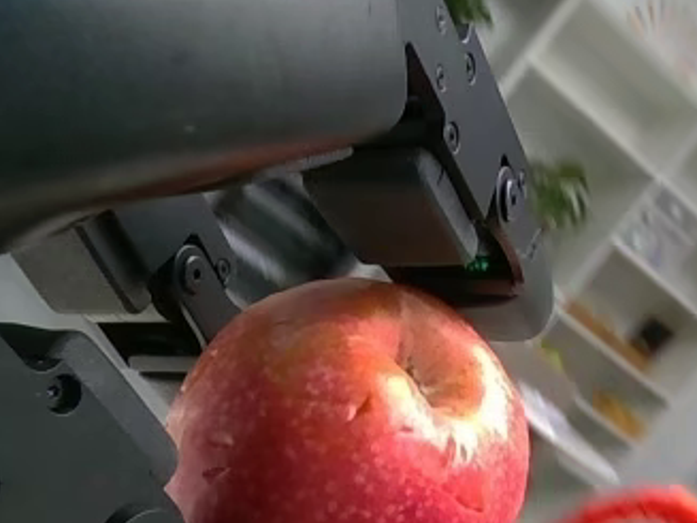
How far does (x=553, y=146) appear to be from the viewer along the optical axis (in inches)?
148.34

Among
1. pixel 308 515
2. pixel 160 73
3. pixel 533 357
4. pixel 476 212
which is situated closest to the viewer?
pixel 160 73

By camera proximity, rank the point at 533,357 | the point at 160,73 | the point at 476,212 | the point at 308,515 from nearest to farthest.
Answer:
the point at 160,73
the point at 308,515
the point at 476,212
the point at 533,357

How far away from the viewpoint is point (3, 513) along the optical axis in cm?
8.0

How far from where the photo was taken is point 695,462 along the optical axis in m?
3.423

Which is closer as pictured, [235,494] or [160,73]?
[160,73]

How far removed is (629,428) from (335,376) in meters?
3.948

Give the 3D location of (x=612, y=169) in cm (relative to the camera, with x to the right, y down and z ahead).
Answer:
(118.9, -41.0, 379.4)

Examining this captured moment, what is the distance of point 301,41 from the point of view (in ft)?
0.274

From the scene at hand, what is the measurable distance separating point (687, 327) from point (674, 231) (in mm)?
497

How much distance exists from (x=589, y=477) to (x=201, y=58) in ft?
12.918

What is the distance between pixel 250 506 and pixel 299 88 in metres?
0.060

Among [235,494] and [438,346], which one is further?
[438,346]

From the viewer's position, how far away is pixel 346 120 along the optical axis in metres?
0.092

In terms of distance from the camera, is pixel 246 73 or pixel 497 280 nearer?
pixel 246 73

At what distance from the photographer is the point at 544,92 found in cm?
362.0

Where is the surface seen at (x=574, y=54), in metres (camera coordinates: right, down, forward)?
(0.955, -0.868, 3.613)

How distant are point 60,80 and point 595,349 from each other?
4.026 m

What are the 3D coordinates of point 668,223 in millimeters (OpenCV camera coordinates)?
(1415, -170, 3694)

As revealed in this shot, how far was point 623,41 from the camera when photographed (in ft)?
11.257

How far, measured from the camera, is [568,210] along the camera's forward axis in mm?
3803

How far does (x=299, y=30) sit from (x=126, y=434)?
4.6cm

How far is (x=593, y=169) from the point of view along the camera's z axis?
150.39 inches
